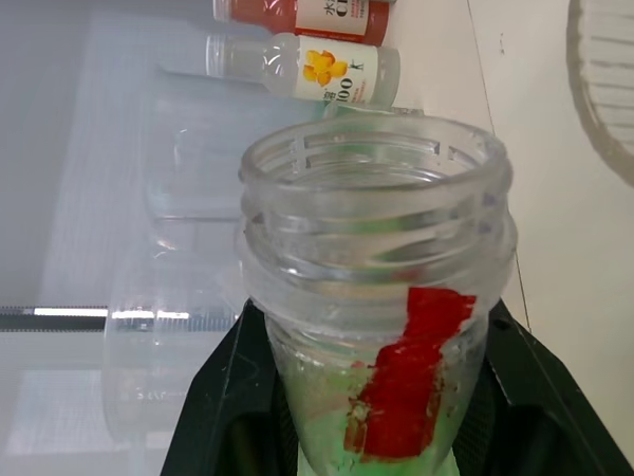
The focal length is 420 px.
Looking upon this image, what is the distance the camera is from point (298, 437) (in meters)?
0.067

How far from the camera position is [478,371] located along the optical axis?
6.4 centimetres

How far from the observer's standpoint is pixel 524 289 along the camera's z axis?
21.3 centimetres

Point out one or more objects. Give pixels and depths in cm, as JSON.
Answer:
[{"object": "juice bottle", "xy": [375, 339], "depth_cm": 5.5}]

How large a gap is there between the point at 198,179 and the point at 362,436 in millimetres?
381

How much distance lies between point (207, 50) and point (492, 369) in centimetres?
42.8

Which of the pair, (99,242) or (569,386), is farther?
(99,242)

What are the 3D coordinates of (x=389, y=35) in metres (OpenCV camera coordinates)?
(0.078, -0.219, 0.449)

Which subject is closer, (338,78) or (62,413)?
(338,78)

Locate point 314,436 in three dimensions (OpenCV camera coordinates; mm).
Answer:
(0, 30, 63)

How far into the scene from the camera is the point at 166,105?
429 millimetres

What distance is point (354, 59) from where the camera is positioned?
1.323 feet

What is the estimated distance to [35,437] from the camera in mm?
564

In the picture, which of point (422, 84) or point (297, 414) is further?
point (422, 84)

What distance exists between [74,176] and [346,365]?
0.823m

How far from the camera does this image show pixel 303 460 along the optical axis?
6.8cm

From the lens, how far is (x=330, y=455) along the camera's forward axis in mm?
62

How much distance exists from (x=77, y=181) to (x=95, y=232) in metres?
0.104
